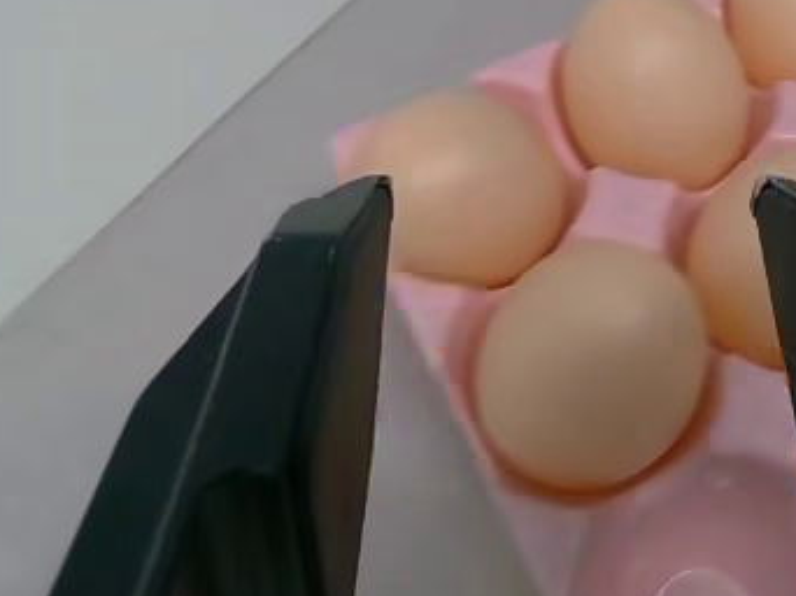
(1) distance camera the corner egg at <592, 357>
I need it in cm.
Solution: 14.4 cm
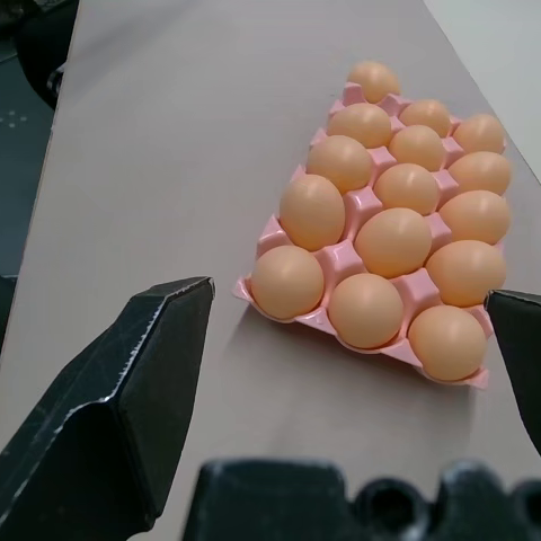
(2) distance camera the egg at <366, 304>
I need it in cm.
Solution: 21.7 cm
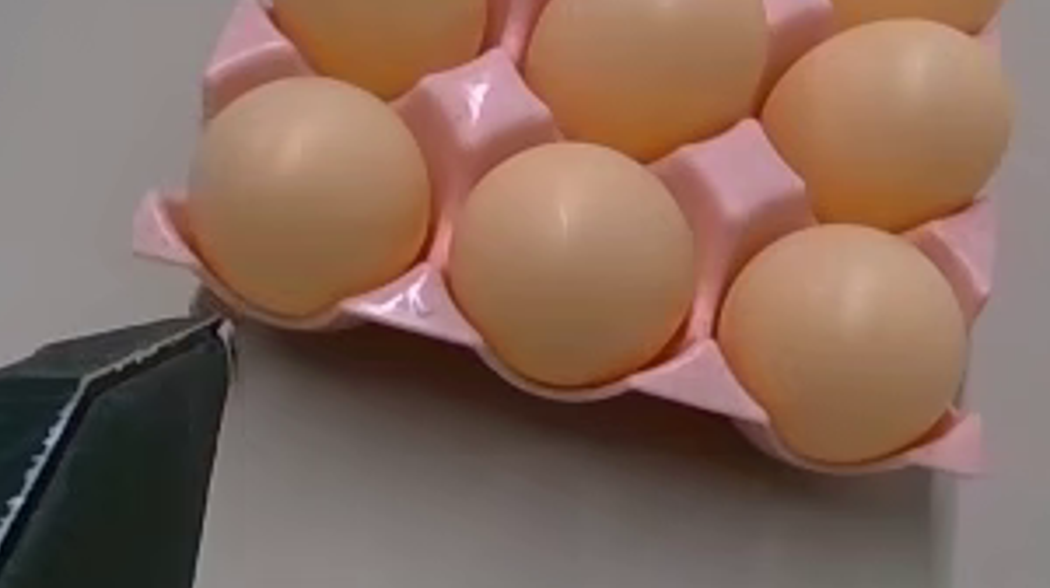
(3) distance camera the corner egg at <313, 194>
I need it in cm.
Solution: 20.7 cm
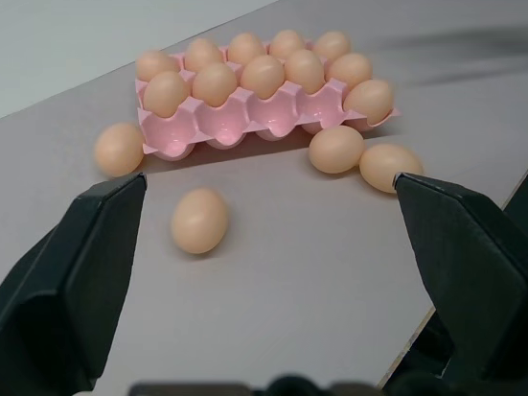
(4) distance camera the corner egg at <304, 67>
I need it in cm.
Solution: 34.6 cm
